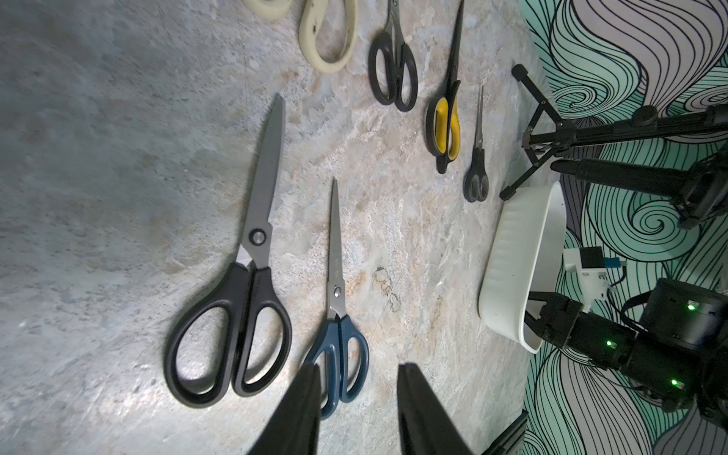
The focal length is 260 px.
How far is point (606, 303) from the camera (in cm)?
63.1
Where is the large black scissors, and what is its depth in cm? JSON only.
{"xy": [243, 292], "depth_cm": 14.7}
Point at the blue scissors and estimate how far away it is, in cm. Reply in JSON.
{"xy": [337, 330], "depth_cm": 20.0}
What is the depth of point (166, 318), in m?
0.132
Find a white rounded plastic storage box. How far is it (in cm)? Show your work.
Pixel: (524, 262)
Endpoints: (506, 336), (541, 186)
Size in pixels = √((541 - 506)² + (336 - 186)²) = 154 px
True size ≈ 21.5 cm
Depth = focal length · true size / size in pixels = 260 · 21.5 / 154 = 36.3 cm
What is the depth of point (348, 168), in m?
0.201
